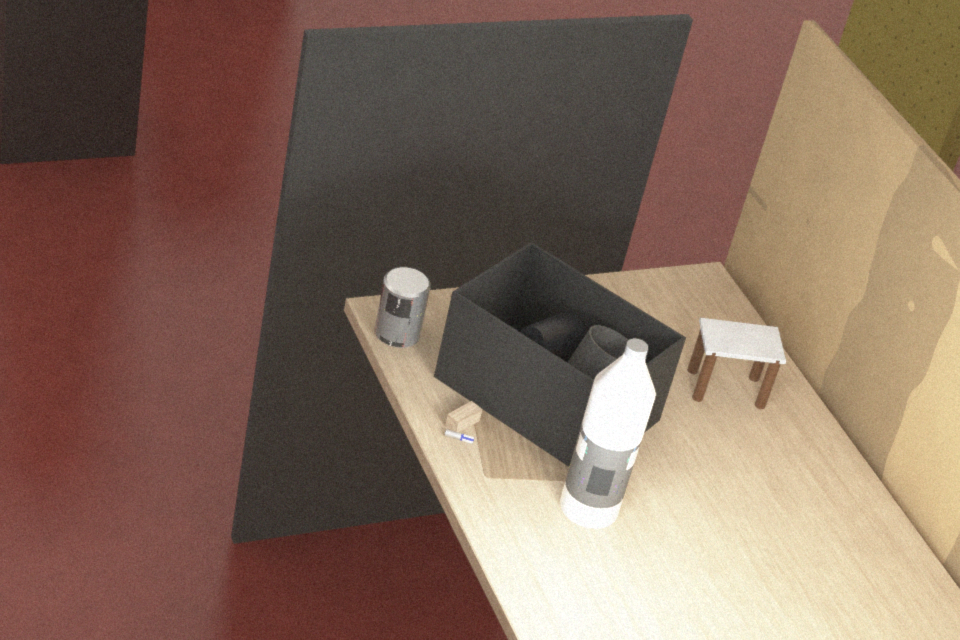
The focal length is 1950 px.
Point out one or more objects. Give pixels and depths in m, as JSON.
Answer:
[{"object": "block", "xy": [463, 417], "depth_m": 2.932}, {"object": "cup", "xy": [557, 333], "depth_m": 2.954}]

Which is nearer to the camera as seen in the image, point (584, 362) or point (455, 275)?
point (584, 362)

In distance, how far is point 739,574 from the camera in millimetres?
2812

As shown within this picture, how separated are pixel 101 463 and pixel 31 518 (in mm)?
212

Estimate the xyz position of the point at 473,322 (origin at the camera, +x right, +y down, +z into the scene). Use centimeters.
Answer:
(-1.0, 0.4, 292.5)

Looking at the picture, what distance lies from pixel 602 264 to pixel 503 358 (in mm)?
883

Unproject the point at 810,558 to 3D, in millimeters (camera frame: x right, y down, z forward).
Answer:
(486, 351, 2866)

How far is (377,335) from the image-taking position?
3073 mm

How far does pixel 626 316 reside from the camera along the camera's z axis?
2.996 m

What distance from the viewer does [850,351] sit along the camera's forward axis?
3109 mm

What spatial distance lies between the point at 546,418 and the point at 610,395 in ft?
0.782

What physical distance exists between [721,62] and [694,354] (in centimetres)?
278.0

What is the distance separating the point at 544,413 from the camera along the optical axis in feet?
9.547

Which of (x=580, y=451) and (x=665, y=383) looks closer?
(x=580, y=451)

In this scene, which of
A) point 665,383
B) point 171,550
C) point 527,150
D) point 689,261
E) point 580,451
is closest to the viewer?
point 580,451

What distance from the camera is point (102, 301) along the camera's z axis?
4.396 m

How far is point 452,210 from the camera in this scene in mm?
3527

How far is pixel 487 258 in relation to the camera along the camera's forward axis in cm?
363.7
